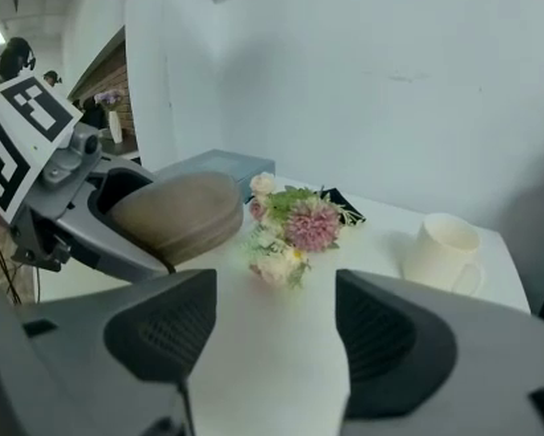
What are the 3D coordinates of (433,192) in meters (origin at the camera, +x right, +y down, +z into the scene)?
(0.396, -0.043, 0.414)

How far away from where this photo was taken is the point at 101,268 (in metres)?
0.129

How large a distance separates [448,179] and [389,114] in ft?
0.696

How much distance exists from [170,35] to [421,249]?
2.563 ft

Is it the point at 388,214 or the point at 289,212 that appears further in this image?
the point at 388,214

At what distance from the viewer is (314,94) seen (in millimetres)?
451

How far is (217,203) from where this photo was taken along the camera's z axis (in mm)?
168

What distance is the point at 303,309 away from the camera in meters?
0.256

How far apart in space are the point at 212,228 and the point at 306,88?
47.6cm

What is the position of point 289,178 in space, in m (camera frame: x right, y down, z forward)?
(0.055, -0.125, 0.623)

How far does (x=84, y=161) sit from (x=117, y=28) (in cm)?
133.3

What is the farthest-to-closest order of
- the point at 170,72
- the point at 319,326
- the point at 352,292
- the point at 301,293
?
the point at 170,72, the point at 301,293, the point at 319,326, the point at 352,292

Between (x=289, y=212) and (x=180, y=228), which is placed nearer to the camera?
(x=180, y=228)

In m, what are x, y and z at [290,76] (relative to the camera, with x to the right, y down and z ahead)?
(0.053, -0.384, 0.455)

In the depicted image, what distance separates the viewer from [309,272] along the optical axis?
30.5cm

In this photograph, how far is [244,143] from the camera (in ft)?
2.161

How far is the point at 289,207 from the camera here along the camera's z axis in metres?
0.276

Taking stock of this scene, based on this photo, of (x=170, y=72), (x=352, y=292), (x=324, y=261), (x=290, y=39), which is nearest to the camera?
(x=352, y=292)

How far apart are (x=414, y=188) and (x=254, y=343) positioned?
476 millimetres

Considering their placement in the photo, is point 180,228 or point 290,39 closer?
point 180,228

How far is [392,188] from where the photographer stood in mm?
465

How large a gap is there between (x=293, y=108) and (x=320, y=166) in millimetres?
186

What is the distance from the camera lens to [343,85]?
1.319ft
